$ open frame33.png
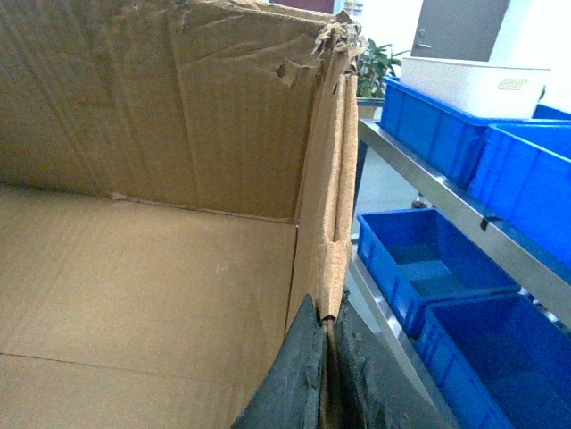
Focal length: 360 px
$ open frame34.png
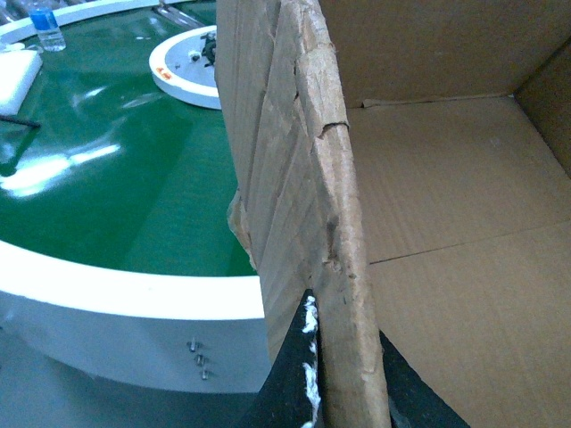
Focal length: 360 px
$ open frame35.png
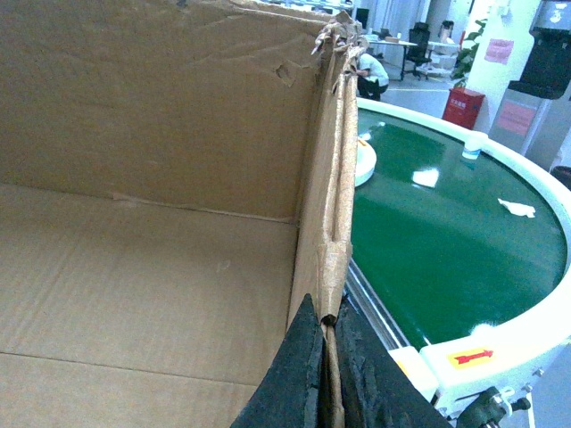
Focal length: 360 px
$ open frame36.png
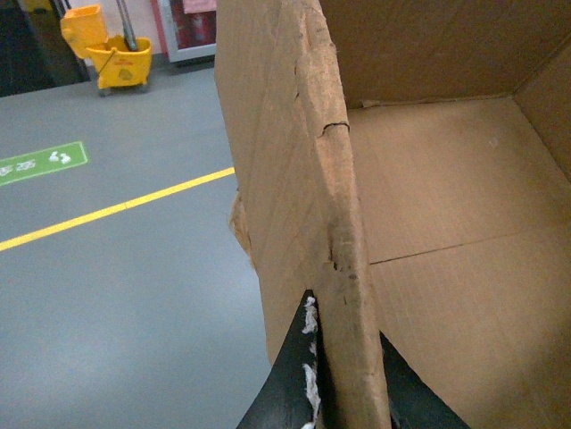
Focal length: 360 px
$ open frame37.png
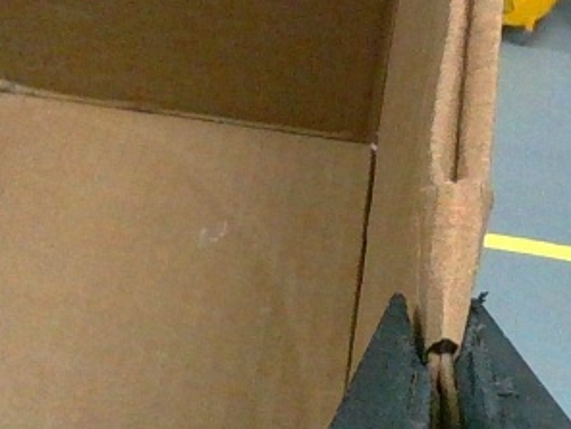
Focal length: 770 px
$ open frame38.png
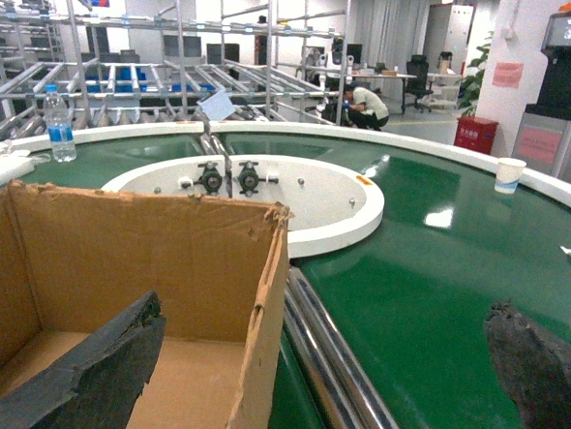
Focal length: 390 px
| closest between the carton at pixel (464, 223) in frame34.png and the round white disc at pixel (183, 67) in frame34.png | the carton |
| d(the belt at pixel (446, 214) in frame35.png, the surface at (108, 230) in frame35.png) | 800 mm |
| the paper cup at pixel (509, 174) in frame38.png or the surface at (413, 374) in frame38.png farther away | the paper cup at pixel (509, 174) in frame38.png |
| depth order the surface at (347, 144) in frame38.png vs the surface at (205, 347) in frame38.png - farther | the surface at (347, 144) in frame38.png |
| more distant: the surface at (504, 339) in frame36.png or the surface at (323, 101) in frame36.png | the surface at (504, 339) in frame36.png |
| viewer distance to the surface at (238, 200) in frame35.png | 326 mm |
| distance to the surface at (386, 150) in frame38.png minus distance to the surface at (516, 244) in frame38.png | 632 mm |
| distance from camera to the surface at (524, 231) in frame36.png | 304 mm |
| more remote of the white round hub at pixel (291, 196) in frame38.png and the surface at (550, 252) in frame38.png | the white round hub at pixel (291, 196) in frame38.png |
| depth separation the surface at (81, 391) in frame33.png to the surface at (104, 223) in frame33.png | 90 mm |
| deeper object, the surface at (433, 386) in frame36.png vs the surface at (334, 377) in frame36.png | the surface at (433, 386) in frame36.png |
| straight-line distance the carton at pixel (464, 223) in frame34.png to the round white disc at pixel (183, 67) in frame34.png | 1043 mm |
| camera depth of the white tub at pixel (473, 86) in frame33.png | 931 mm |
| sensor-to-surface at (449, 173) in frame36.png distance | 320 mm |
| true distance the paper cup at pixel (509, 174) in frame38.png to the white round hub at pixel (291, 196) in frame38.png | 601 mm |
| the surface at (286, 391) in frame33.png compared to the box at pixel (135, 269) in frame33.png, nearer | the surface at (286, 391) in frame33.png |
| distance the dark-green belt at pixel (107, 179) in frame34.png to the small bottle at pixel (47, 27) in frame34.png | 702 mm |
